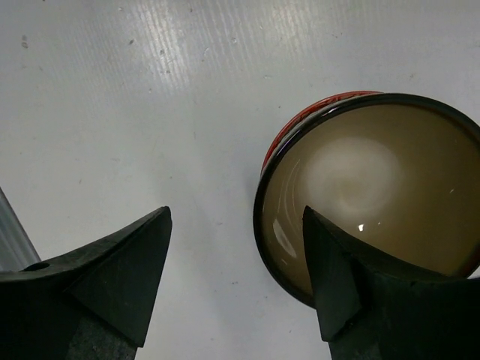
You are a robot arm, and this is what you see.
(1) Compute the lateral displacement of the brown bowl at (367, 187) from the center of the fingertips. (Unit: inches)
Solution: 3.3 inches to the right.
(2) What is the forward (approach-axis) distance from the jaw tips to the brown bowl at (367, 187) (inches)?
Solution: About 1.5 inches.
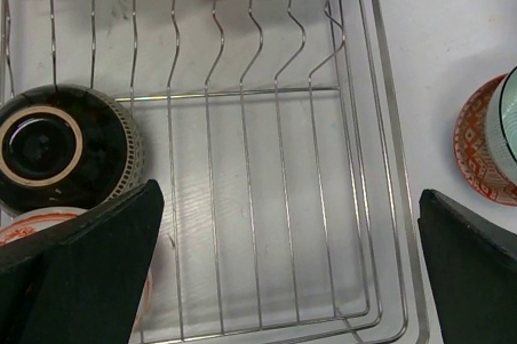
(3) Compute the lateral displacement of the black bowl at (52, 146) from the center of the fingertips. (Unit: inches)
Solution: 6.4 inches to the left.
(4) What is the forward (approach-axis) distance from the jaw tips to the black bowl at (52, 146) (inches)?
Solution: About 3.9 inches.
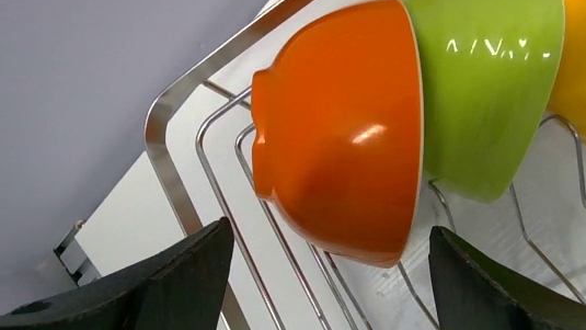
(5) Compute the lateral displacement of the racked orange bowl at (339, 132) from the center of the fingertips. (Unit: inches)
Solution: 0.1 inches to the right.
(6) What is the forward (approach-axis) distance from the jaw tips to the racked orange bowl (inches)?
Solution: About 1.0 inches.
